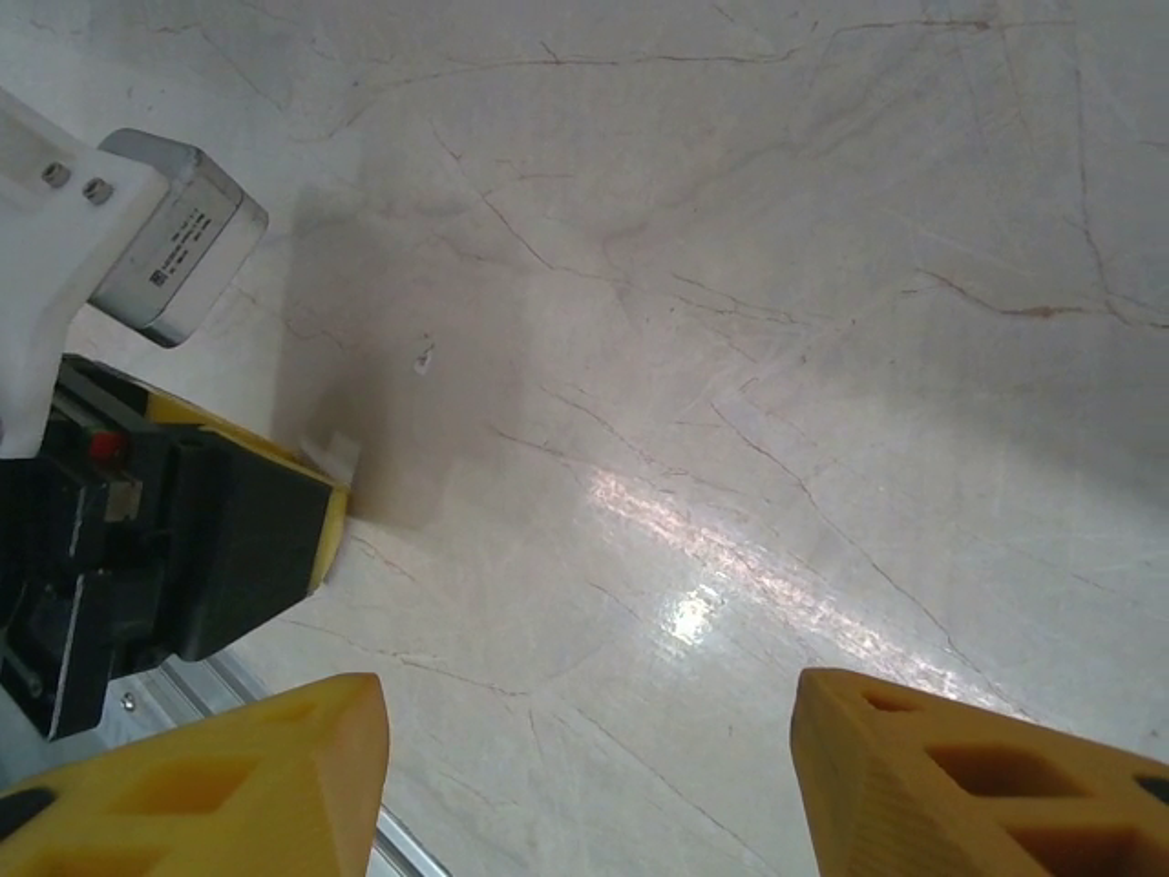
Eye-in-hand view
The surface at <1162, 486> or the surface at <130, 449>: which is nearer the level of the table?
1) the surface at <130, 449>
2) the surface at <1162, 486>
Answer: 2) the surface at <1162, 486>
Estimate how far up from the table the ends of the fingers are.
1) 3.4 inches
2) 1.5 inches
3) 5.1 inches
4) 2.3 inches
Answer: 1) 3.4 inches
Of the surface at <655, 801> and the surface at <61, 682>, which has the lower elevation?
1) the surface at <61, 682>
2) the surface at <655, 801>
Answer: 2) the surface at <655, 801>
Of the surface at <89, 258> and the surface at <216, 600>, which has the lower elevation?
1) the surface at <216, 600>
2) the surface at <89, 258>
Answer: 1) the surface at <216, 600>
